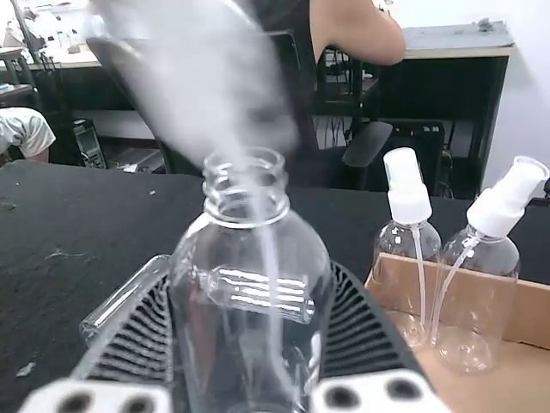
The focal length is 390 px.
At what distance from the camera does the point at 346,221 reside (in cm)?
40.7

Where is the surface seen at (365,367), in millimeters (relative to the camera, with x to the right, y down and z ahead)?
(21, 36, 85)

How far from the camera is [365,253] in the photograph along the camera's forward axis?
35.9cm

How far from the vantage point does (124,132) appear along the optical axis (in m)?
2.265

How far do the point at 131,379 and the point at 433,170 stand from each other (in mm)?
1911

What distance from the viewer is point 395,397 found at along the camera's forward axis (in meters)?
0.075

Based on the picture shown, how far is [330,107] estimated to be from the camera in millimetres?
1459

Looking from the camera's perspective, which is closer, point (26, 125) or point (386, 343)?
point (386, 343)

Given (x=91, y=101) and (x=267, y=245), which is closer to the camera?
(x=267, y=245)

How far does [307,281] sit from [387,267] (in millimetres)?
176

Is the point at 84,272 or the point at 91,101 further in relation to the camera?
the point at 91,101

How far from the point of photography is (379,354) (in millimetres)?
87

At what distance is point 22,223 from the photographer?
47.6 cm

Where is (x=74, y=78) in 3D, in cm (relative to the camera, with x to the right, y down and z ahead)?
(-100.3, -63.1, 201.6)

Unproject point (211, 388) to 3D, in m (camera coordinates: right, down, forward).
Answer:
(-0.016, 0.052, 0.108)

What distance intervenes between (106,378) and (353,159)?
846 mm

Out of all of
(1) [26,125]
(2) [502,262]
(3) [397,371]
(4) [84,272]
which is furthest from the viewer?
(1) [26,125]

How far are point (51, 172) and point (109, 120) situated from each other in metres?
1.788

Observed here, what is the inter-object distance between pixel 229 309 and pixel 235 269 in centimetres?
1.1

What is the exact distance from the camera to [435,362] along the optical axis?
253 millimetres

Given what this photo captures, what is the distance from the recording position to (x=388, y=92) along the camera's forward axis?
1.866m

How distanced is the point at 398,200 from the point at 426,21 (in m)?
2.198

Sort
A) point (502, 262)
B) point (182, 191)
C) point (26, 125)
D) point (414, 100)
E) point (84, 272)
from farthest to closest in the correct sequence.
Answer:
point (414, 100), point (26, 125), point (182, 191), point (84, 272), point (502, 262)
